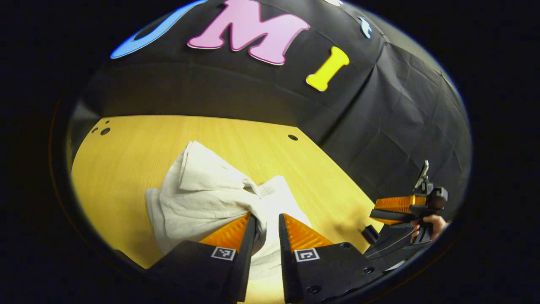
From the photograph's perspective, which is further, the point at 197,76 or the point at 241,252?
the point at 197,76

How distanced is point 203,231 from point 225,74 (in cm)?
48.1

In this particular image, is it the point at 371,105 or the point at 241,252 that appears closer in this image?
the point at 241,252

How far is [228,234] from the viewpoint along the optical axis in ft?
0.277

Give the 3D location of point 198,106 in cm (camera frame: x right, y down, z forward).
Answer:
(-27.5, -20.7, 43.3)

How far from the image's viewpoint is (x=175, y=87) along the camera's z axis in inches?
12.13

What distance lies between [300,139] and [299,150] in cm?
12.9

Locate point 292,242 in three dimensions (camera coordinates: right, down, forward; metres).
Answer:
(0.016, 0.073, 0.078)

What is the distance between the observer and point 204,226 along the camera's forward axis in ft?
0.372

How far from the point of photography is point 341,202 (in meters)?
0.425

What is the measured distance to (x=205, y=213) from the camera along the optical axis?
0.401 ft

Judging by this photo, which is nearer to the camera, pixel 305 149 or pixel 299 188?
pixel 299 188

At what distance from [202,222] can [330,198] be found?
42.9 cm

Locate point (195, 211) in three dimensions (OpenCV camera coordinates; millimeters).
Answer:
(-85, 73, 122)

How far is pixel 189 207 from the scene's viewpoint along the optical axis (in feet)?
0.400

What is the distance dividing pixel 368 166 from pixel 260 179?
31.39 inches

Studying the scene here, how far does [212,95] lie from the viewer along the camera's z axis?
421 millimetres

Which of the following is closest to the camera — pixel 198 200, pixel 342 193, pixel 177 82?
pixel 198 200

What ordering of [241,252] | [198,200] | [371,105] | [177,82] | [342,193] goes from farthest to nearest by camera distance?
[371,105] → [342,193] → [177,82] → [198,200] → [241,252]

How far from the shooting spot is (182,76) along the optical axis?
28.7 centimetres

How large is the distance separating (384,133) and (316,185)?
2.120ft

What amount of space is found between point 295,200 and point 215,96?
1.590 feet

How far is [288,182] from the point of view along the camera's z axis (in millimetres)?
404
